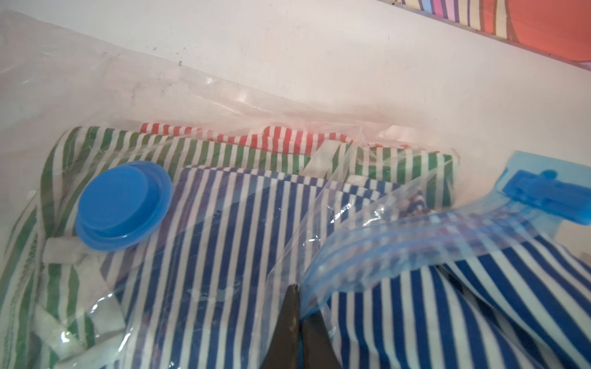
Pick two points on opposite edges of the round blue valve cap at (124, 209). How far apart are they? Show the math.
Physical size ~ 4.4 cm
Edge pixels: (109, 169), (137, 242)
Size in pixels = sqrt((137 - 109)**2 + (242 - 169)**2) = 78 px
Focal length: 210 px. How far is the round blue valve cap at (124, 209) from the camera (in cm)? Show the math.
Depth = focal length * physical size / size in pixels = 210 * 4.4 / 78 = 11.8 cm
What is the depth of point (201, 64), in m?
0.208
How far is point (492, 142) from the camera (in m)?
0.229
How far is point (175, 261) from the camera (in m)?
0.132
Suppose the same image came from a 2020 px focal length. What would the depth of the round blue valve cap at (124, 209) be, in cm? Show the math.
Depth = focal length * physical size / size in pixels = 2020 * 4.4 / 78 = 113.9 cm
